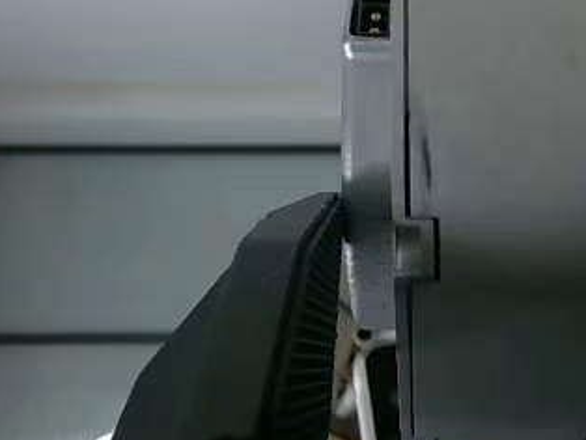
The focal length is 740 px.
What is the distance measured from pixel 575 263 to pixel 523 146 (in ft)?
0.050

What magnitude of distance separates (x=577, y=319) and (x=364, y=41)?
0.154ft

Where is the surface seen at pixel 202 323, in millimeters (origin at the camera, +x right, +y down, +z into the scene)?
(-8, 10, 73)

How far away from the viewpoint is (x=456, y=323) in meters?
0.091

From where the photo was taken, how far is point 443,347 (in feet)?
0.309

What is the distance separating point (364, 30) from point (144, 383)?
6.1 centimetres

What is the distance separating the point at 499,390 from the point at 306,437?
0.033m

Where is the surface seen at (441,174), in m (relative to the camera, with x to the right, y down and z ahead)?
(0.018, -0.005, 0.086)

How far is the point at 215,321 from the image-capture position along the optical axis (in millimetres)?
72

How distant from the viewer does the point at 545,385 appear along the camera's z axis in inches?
3.77

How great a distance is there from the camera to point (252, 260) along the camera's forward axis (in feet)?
0.261

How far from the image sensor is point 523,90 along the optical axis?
3.40 inches

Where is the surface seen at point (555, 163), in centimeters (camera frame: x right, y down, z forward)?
(3.1, -0.7, 8.5)

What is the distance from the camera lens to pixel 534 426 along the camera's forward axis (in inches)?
3.97

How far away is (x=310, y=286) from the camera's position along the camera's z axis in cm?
7.8

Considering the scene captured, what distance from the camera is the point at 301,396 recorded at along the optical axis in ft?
0.239
